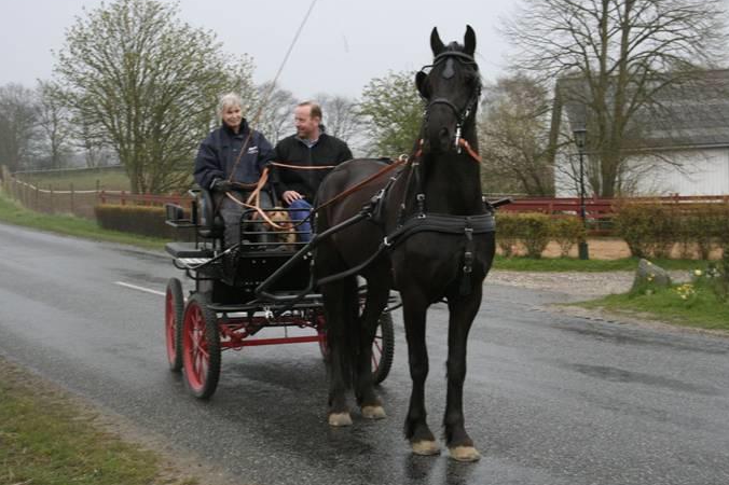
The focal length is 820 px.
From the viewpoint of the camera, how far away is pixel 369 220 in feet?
18.7

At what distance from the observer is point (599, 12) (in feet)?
96.7

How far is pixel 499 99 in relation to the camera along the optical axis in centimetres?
3108

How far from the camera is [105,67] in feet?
99.7

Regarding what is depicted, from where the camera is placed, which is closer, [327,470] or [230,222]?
[327,470]

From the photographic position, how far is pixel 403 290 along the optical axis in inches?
198

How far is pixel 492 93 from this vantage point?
3124cm

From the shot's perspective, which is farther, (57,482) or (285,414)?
(285,414)

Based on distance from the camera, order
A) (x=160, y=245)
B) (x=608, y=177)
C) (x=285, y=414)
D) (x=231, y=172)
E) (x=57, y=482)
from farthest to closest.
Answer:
1. (x=608, y=177)
2. (x=160, y=245)
3. (x=231, y=172)
4. (x=285, y=414)
5. (x=57, y=482)

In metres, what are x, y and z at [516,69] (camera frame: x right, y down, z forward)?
(5.48, -6.26, 29.60)

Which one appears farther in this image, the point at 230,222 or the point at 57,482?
the point at 230,222

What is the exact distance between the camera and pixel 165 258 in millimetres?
20324

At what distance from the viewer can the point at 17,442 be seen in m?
5.44

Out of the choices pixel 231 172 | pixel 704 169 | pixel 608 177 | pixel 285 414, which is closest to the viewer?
pixel 285 414

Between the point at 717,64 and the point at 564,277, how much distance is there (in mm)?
15720

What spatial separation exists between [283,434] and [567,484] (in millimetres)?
2065

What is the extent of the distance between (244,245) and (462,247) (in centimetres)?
237

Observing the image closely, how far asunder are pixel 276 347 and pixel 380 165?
10.7 ft

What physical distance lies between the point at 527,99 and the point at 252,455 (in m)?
26.2

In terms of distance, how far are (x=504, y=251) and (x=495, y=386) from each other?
12.6m

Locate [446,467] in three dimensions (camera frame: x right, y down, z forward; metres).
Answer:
(0.50, 1.35, 4.91)

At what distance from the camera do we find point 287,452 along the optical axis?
5334 mm

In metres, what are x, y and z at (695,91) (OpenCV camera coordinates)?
(11.74, -5.38, 28.96)
